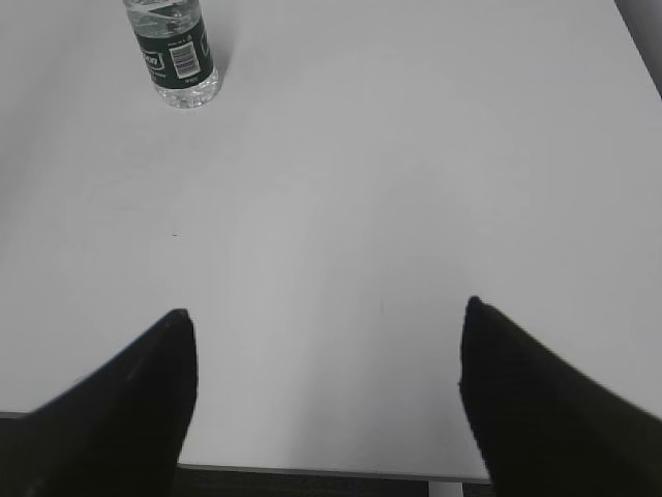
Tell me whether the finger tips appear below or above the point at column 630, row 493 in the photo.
In the photo, the finger tips are above the point at column 630, row 493.
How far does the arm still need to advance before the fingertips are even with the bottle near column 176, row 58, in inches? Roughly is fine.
The bottle near column 176, row 58: 14 in.
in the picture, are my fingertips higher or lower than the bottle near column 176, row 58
In the picture, the fingertips appear lower than the bottle near column 176, row 58.
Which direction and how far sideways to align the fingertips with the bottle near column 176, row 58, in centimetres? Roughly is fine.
12 cm left, more or less.
